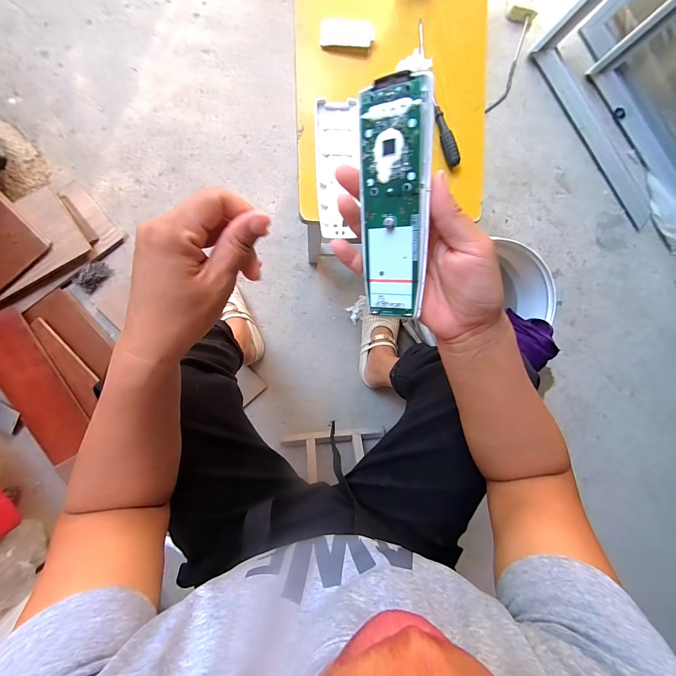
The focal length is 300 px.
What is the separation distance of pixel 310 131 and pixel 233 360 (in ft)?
1.20

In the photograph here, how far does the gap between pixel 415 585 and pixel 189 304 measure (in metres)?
0.26

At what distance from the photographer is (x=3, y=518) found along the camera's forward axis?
2.110 ft

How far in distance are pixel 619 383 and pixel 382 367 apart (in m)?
0.77

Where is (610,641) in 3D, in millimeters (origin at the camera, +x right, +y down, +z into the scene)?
(155, 172, 169)

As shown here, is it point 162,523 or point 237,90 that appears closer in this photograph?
point 162,523

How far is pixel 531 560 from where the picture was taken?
227mm

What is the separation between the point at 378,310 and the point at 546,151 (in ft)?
3.00

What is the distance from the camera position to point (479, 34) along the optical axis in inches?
14.40

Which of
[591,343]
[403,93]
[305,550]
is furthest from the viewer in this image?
[591,343]

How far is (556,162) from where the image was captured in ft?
2.67

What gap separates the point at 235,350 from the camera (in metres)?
0.56

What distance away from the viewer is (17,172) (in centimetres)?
68.6

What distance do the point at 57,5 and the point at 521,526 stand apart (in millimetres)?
1300

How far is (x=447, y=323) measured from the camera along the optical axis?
0.791 ft

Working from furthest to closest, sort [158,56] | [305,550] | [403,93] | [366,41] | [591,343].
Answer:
[591,343] > [158,56] > [366,41] > [305,550] > [403,93]

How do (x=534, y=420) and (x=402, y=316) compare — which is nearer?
(x=402, y=316)

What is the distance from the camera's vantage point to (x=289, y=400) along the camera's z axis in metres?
0.83

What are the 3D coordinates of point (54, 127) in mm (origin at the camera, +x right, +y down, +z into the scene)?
(-678, -505, 713)

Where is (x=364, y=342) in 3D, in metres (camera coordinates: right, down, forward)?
(0.070, 0.013, 0.795)

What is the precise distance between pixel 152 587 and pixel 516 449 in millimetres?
338

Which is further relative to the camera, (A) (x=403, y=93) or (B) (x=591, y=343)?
(B) (x=591, y=343)

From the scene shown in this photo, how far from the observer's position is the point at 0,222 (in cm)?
67.3
